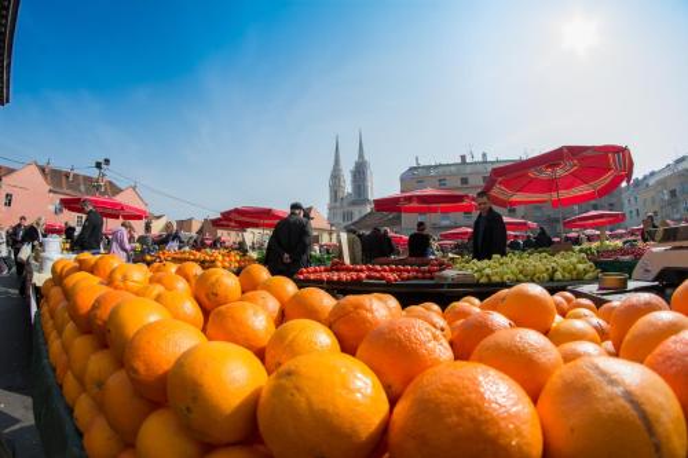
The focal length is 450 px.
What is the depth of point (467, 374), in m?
1.86
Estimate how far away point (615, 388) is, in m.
1.82
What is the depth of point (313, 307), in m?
2.50
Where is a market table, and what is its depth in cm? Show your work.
Pixel: (425, 289)
Edges: (296, 284), (588, 284)
Apparent size = 588 - 296 = 292 px
Real size ≈ 303.6 cm
Depth = focal length × real size / apparent size = 450 × 303.6 / 292 = 467.9 cm
